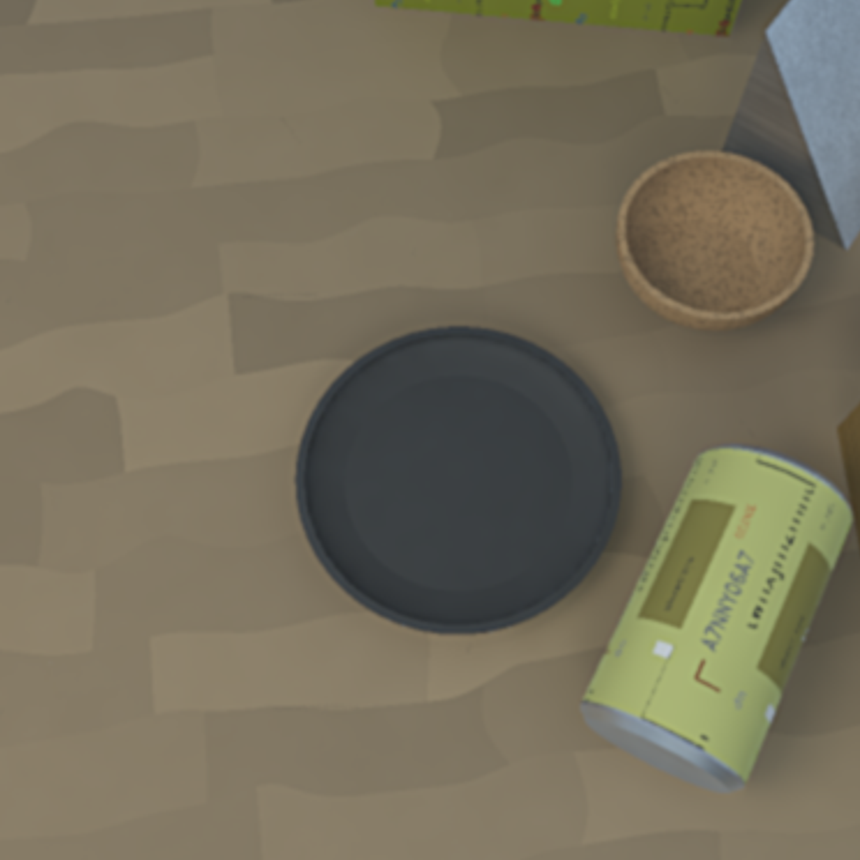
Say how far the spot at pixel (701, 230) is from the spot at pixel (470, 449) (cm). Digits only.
16.1
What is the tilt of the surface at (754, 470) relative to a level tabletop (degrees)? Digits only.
23
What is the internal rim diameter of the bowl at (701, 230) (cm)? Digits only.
8.2
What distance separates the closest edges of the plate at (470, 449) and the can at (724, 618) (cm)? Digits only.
2.2
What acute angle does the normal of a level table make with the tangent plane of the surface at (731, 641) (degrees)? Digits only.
83
